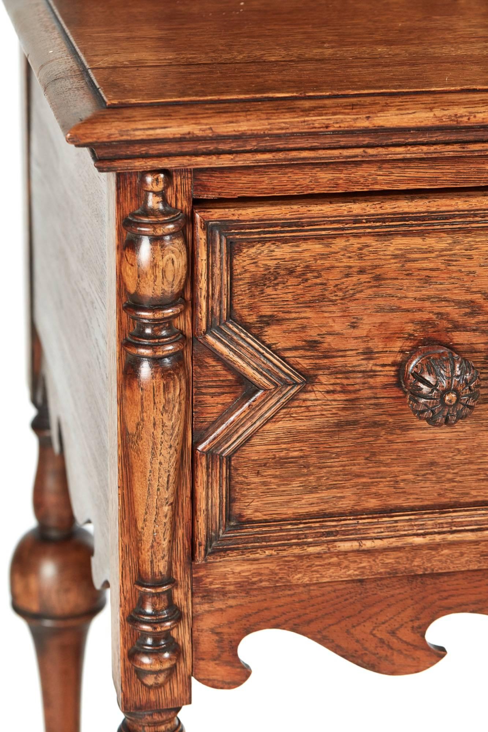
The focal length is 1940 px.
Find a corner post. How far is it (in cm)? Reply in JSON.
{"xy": [155, 422], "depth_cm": 88.6}
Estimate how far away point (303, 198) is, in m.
0.888
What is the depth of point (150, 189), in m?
0.853
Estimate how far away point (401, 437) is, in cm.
93.0
